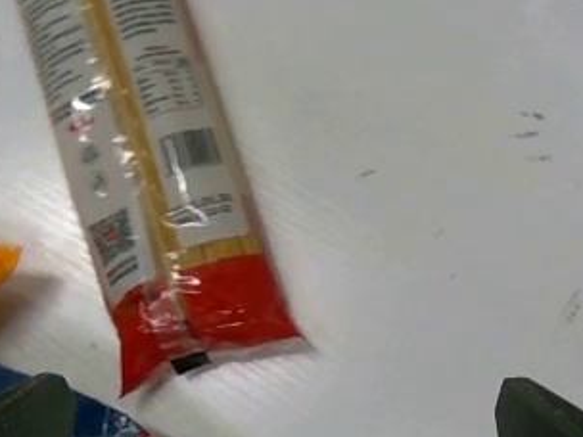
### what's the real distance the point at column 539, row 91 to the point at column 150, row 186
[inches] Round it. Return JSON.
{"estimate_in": 8}

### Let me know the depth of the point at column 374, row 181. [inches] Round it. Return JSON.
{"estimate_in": 15}

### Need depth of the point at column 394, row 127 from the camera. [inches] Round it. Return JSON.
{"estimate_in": 15}

